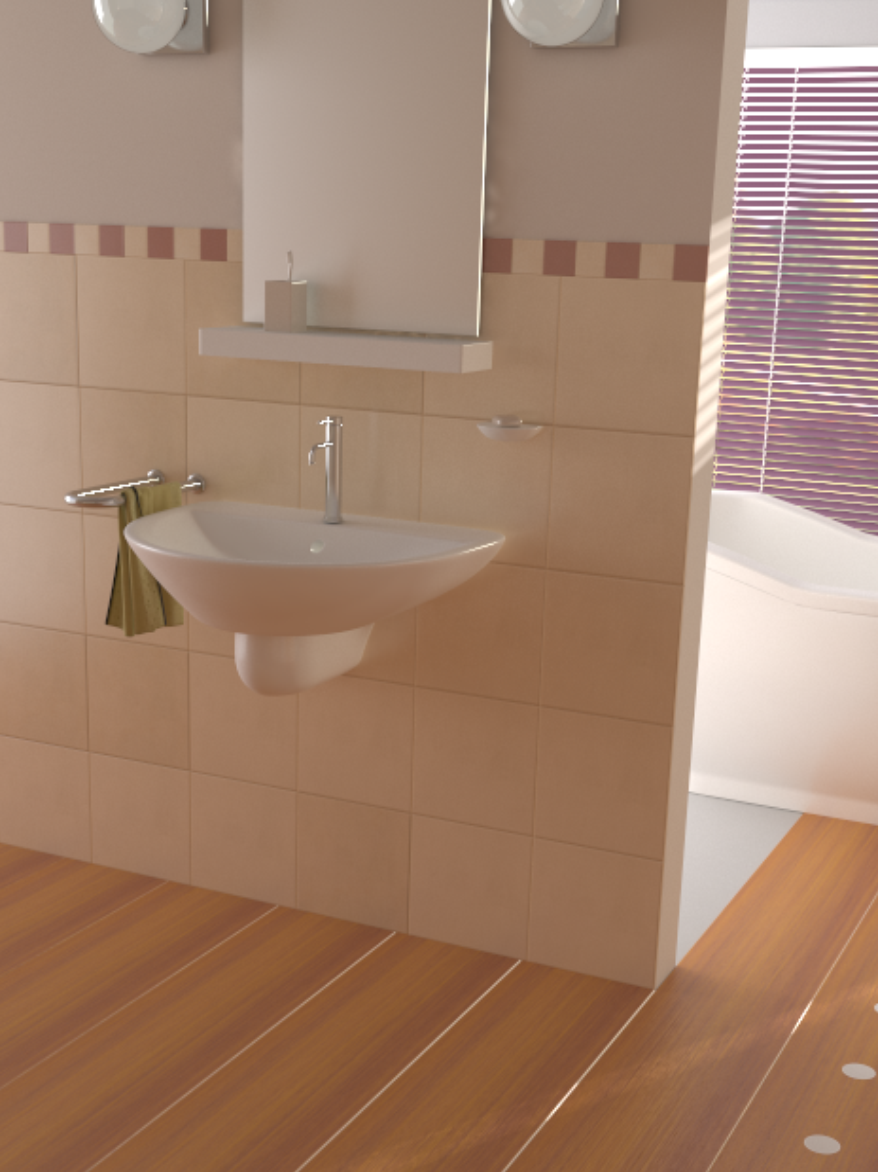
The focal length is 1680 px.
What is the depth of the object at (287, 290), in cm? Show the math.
Edge pixels: (291, 251), (288, 332)
Actual size ≈ 15.2 cm
Size in pixels = √((291 − 288)² + (332 − 251)²) = 81 px
Distance = focal length × actual size / size in pixels = 1680 × 15.2 / 81 = 315.3 cm
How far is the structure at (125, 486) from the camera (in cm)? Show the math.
Edge pixels: (64, 498), (203, 476)
Actual size ≈ 27.9 cm
Size in pixels = √((203 − 64)² + (498 − 476)²) = 141 px
Distance = focal length × actual size / size in pixels = 1680 × 27.9 / 141 = 332.4 cm
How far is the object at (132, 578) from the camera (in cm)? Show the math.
Edge pixels: (143, 484), (146, 633)
Actual size ≈ 29.5 cm
Size in pixels = √((146 − 143)² + (633 − 484)²) = 149 px
Distance = focal length × actual size / size in pixels = 1680 × 29.5 / 149 = 332.6 cm
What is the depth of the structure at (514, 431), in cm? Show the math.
Edge pixels: (477, 426), (541, 431)
Actual size ≈ 11.8 cm
Size in pixels = √((541 − 477)² + (431 − 426)²) = 64 px
Distance = focal length × actual size / size in pixels = 1680 × 11.8 / 64 = 309.8 cm
